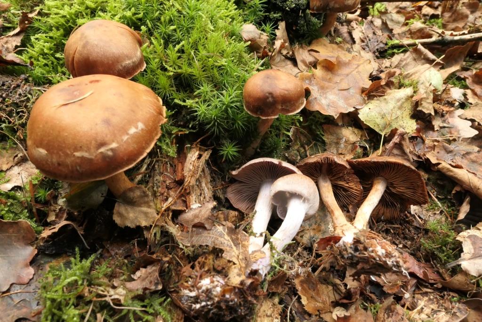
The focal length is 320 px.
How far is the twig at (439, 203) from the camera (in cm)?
26.8
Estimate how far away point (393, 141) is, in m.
0.300
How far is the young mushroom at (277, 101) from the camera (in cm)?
27.1
